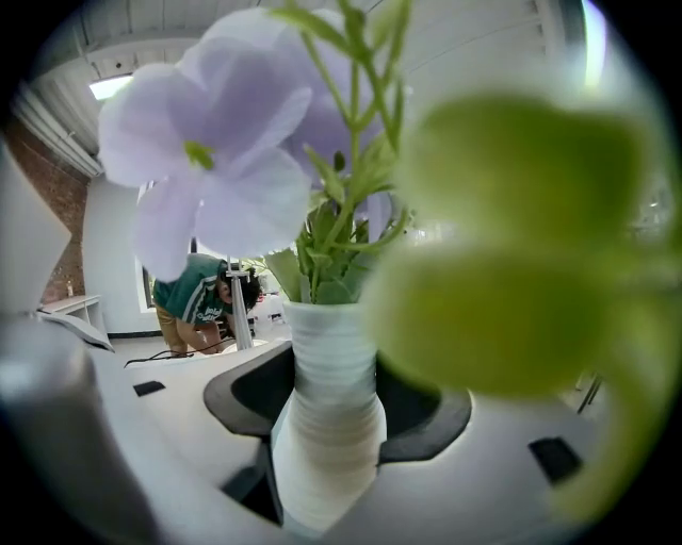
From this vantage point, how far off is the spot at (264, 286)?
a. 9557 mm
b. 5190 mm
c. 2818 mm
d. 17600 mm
c
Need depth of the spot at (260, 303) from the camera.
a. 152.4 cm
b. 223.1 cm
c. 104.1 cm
b
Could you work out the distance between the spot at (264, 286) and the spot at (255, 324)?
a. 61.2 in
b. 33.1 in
b
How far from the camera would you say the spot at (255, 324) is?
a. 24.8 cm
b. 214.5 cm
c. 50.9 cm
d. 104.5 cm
b
